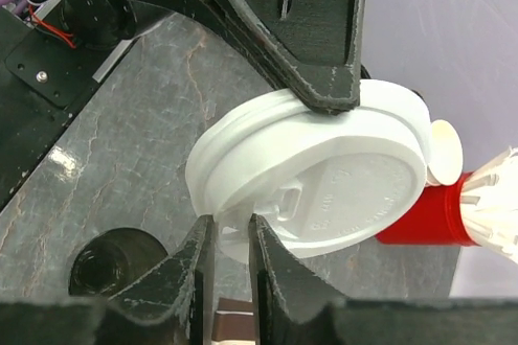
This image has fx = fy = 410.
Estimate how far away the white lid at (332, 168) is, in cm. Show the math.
Actual size ≈ 7.9 cm
Endpoints: (188, 186), (424, 158)
Apparent size = √((424 − 188)² + (186 − 158)²) = 238 px
Distance = focal length × actual size / apparent size = 410 × 7.9 / 238 = 13.6 cm
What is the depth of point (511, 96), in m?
0.652
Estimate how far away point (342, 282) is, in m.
0.613
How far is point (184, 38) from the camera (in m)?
0.514
